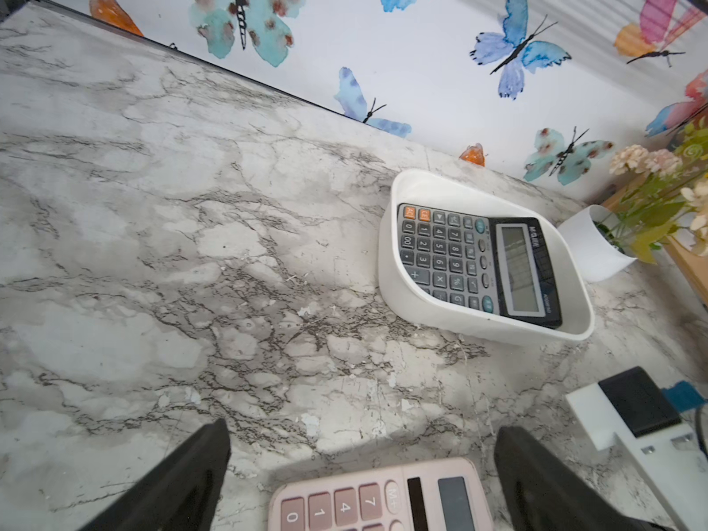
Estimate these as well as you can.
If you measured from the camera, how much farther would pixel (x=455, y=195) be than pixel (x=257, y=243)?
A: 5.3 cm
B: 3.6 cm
A
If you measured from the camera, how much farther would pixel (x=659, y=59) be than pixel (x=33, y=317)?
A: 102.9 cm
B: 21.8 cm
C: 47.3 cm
B
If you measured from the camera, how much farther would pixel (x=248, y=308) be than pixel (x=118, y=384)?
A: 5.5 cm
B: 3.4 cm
A
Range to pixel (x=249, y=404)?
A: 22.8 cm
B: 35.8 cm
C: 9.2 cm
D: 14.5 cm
A
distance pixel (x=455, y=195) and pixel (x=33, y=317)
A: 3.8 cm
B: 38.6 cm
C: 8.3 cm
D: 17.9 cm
B
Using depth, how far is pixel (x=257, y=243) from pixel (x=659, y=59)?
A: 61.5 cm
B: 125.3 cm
A
